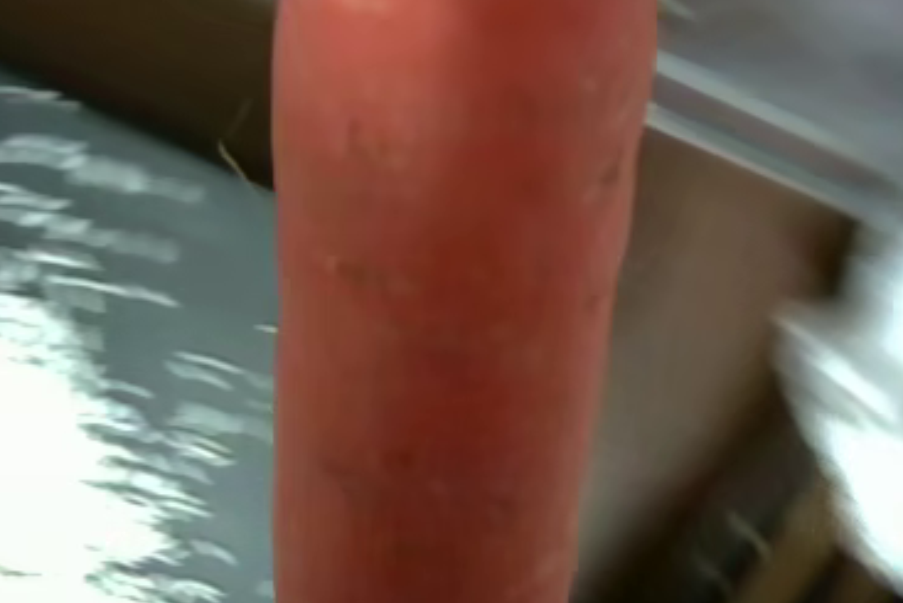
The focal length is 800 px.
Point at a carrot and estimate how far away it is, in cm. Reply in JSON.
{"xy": [466, 55], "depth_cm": 5.6}
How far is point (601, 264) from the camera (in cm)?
6.6
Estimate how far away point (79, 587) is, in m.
0.227
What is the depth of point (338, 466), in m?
0.068
